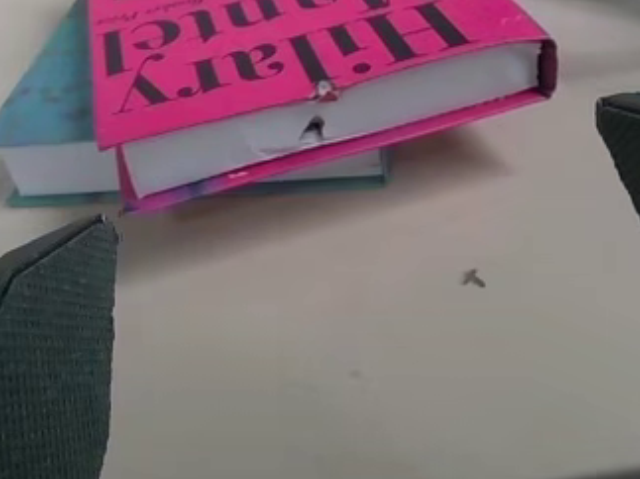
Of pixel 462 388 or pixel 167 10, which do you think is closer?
pixel 462 388

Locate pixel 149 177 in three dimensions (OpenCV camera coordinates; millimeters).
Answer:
(-58, -21, 262)

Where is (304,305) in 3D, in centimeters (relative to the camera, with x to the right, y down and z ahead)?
(-0.5, 2.0, 24.6)

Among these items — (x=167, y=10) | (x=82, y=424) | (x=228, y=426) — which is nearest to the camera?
(x=82, y=424)

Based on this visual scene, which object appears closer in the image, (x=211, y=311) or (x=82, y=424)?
(x=82, y=424)

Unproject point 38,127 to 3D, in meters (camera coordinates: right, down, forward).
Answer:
(-0.110, -0.043, 0.296)

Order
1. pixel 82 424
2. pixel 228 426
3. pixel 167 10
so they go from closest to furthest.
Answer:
pixel 82 424, pixel 228 426, pixel 167 10

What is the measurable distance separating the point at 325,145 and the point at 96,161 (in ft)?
0.293

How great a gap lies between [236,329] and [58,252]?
149mm

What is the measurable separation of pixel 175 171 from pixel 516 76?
12.2 centimetres

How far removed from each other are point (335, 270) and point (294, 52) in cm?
8.0

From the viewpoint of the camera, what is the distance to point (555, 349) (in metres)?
0.241

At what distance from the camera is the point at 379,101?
0.264 meters

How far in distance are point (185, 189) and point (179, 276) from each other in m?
0.033

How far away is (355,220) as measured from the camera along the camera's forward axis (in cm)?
27.3

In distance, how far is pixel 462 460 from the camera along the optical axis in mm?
214

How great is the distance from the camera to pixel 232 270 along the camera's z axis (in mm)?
254

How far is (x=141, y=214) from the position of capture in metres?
0.269

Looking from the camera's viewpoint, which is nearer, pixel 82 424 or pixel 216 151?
pixel 82 424

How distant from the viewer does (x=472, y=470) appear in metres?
0.212

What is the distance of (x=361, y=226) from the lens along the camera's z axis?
272mm

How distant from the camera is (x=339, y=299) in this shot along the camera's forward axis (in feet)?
0.814

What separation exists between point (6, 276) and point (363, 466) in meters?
0.148
